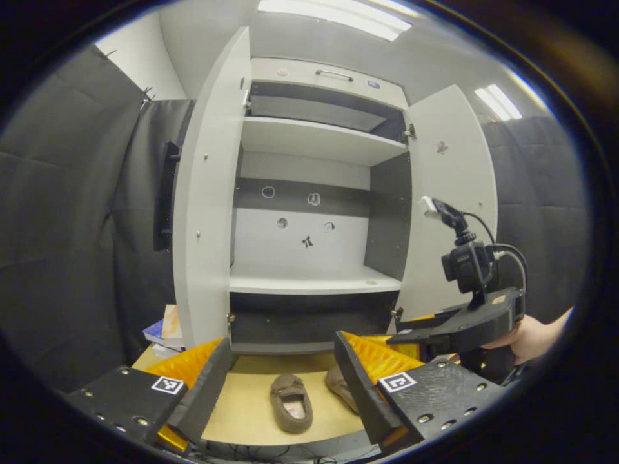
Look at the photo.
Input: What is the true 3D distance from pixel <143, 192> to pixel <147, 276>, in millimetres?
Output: 544 millimeters
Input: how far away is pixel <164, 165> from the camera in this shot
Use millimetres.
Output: 179 millimeters
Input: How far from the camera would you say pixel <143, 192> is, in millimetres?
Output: 828 millimeters
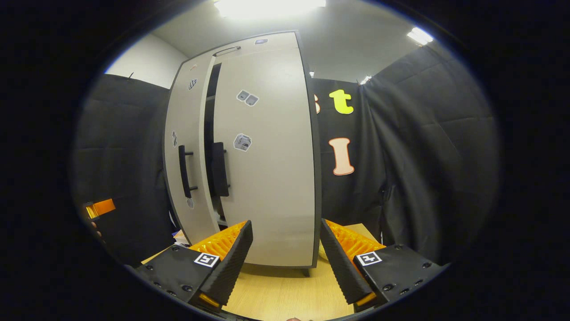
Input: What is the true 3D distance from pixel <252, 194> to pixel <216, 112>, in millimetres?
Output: 251 millimeters
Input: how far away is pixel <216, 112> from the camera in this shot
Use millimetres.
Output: 313 millimeters
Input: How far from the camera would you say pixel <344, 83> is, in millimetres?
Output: 1144 millimeters
